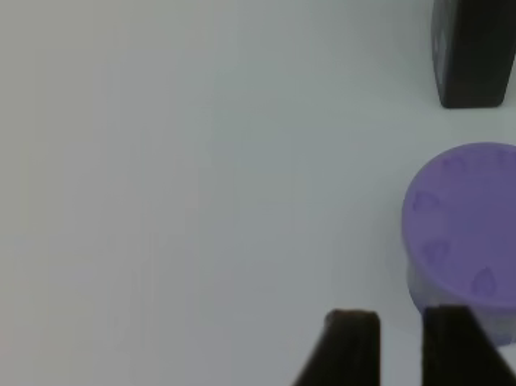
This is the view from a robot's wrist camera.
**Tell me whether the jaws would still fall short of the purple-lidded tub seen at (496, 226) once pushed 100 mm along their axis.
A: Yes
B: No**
A

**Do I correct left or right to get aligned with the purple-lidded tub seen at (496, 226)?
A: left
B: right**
B

